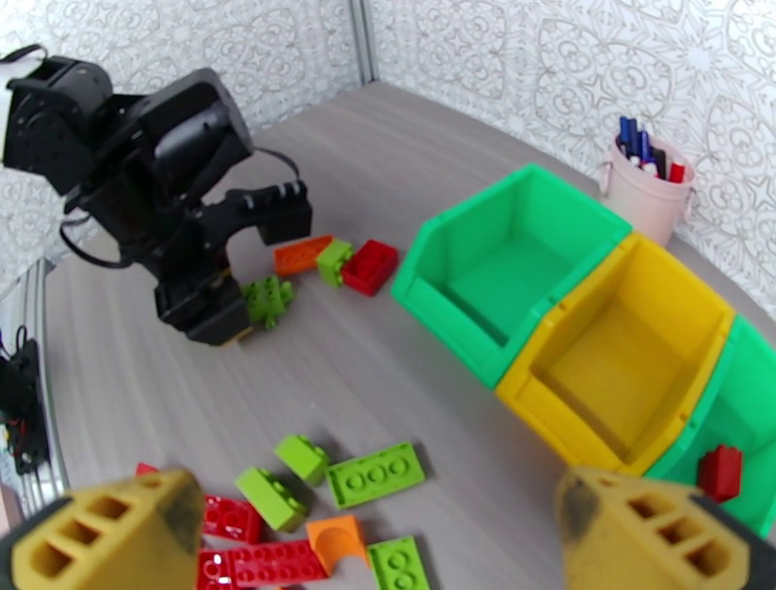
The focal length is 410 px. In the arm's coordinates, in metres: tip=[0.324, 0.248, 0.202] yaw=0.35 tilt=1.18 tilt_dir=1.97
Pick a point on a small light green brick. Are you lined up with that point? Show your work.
Small light green brick: at (335, 259)
Where the gripper would land if lowered vertically: (420, 548)
Error right in the picture ≈ -0.066 m
Error up in the picture ≈ 0.242 m
Picture right, in the arm's axes = (cos(yaw), sin(yaw)) = (cos(0.35), sin(0.35)) = (0.939, 0.343)
Picture up, in the arm's axes = (-sin(yaw), cos(yaw)) = (-0.343, 0.939)
Move = error right * picture right + error up * picture up = -0.066 * (0.939, 0.343) + 0.242 * (-0.343, 0.939) = (-0.145, 0.205) m
Target = tip + move = (0.324, 0.248) + (-0.145, 0.205) = (0.179, 0.453) m
Length of the move = sqrt((-0.145)^2 + 0.205^2) = 0.251 m
Lined up (within 0.02 m)? 0.251 >= 0.02, so no
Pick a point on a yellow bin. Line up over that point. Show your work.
Yellow bin: at (543, 407)
Where the gripper would land if lowered vertically: (420, 548)
Error right in the picture ≈ 0.087 m
Error up in the picture ≈ 0.083 m
Picture right, in the arm's axes = (cos(yaw), sin(yaw)) = (cos(0.35), sin(0.35)) = (0.939, 0.343)
Picture up, in the arm's axes = (-sin(yaw), cos(yaw)) = (-0.343, 0.939)
Move = error right * picture right + error up * picture up = 0.087 * (0.939, 0.343) + 0.083 * (-0.343, 0.939) = (0.053, 0.108) m
Target = tip + move = (0.324, 0.248) + (0.053, 0.108) = (0.377, 0.356) m
Length of the move = sqrt(0.053^2 + 0.108^2) = 0.120 m
Lined up before moving (within 0.02 m)? 0.120 >= 0.02, so no
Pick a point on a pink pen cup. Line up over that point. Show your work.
Pink pen cup: at (649, 200)
Where the gripper would land if lowered vertically: (420, 548)
Error right in the picture ≈ 0.225 m
Error up in the picture ≈ 0.233 m
Picture right, in the arm's axes = (cos(yaw), sin(yaw)) = (cos(0.35), sin(0.35)) = (0.939, 0.343)
Picture up, in the arm's axes = (-sin(yaw), cos(yaw)) = (-0.343, 0.939)
Move = error right * picture right + error up * picture up = 0.225 * (0.939, 0.343) + 0.233 * (-0.343, 0.939) = (0.131, 0.296) m
Target = tip + move = (0.324, 0.248) + (0.131, 0.296) = (0.455, 0.544) m
Length of the move = sqrt(0.131^2 + 0.296^2) = 0.324 m
Lined up before moving (within 0.02 m)? 0.324 >= 0.02, so no
